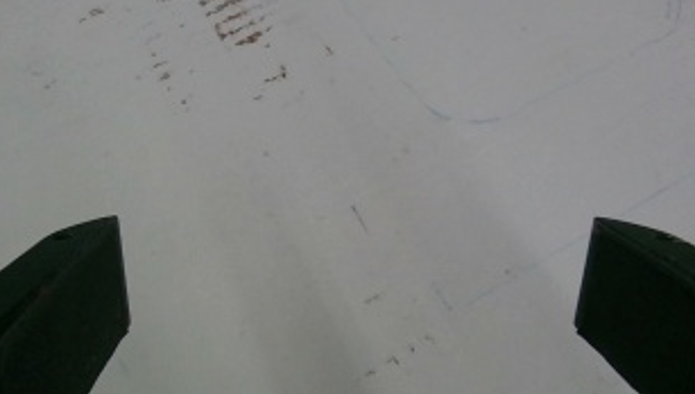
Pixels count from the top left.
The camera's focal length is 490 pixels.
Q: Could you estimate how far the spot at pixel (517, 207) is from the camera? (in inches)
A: 9.6 in
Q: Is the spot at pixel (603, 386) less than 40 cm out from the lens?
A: yes
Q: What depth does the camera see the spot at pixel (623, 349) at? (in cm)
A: 9.0 cm
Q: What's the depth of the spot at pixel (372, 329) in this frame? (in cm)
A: 21.4 cm
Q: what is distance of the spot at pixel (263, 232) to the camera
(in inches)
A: 9.2 in
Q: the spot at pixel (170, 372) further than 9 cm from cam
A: yes
